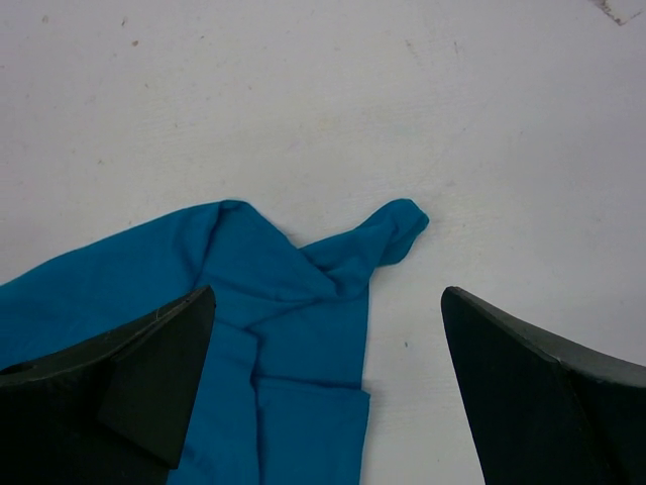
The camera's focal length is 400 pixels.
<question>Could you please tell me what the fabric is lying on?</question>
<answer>A pale, flat surface</answer>
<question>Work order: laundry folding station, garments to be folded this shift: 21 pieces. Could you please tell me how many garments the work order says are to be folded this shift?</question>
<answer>The work order lists 21 pieces to be folded this shift.</answer>
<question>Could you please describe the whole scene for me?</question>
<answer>A piece of blue-teal fabric lies folded and creased on a pale surface with a few small marks. Two dark gripper fingers reach in from the bottom corners, and the left one overlaps part of the fabric.</answer>
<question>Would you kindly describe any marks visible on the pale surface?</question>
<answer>Small dark specks and scuffs</answer>
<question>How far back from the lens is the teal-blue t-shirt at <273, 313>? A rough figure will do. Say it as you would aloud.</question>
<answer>thirty-six centimetres</answer>
